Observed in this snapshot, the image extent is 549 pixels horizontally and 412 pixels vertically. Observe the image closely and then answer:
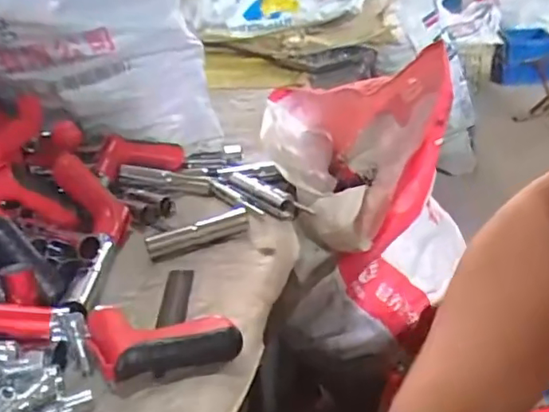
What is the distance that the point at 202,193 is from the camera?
0.841 m

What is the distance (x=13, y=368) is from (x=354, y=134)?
2.237 ft

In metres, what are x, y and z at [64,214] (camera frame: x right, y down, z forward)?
(-0.265, 0.011, 0.732)

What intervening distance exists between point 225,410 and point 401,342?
461 mm

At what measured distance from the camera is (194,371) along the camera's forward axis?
0.494 m

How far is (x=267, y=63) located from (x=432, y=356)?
1.477 metres

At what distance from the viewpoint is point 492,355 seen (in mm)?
332

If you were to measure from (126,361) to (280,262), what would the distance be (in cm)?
22.7

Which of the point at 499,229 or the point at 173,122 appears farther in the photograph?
the point at 173,122

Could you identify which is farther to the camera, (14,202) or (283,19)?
(283,19)

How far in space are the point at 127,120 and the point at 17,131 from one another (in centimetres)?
15.3

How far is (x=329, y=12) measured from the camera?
1650 millimetres

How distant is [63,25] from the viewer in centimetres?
80.0

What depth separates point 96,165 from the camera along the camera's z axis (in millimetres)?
809

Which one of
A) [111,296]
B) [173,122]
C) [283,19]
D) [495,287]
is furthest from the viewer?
[283,19]

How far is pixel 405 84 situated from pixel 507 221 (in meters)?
0.469

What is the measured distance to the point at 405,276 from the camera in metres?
0.806

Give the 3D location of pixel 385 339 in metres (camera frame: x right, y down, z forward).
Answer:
(0.164, 0.198, 0.831)

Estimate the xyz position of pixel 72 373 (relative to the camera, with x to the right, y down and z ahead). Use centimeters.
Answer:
(-17.5, 14.6, 50.3)

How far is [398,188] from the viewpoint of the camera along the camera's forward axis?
2.259 ft

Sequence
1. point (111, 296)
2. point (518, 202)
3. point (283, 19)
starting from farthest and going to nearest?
point (283, 19), point (111, 296), point (518, 202)

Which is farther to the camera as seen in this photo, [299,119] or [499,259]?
[299,119]

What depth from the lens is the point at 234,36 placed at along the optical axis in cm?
180.6
